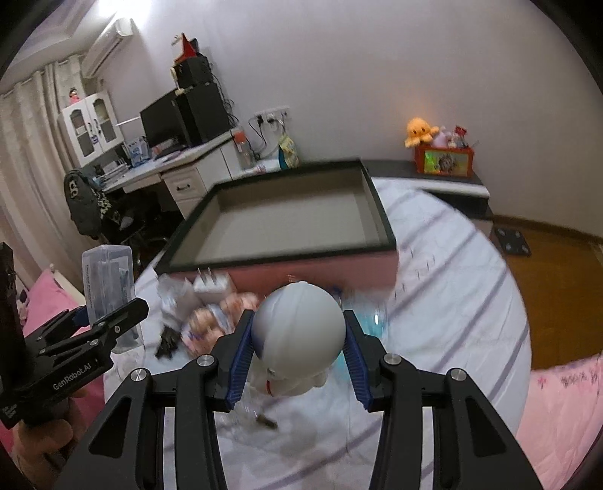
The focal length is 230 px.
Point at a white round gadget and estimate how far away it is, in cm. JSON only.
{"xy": [298, 329], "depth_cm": 9.5}
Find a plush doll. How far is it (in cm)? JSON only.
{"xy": [419, 131], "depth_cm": 91.9}
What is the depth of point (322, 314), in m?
0.100
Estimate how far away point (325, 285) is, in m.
0.233
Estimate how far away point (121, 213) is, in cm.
146.8
